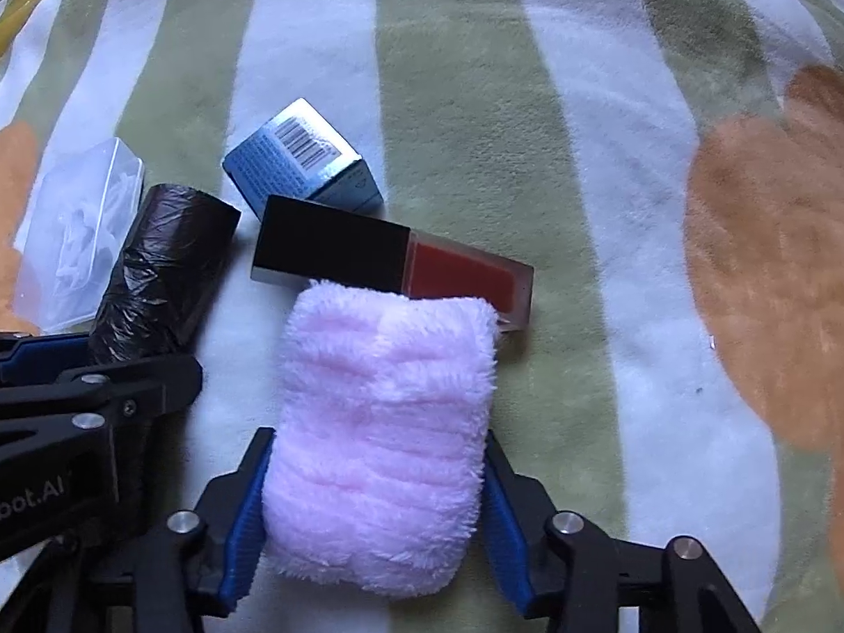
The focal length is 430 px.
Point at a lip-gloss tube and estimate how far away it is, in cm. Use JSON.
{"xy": [392, 263], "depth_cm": 11.3}
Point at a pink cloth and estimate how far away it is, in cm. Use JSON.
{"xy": [382, 442], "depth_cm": 8.9}
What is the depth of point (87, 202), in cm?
16.9
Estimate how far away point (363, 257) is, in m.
0.111
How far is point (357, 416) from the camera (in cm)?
9.2
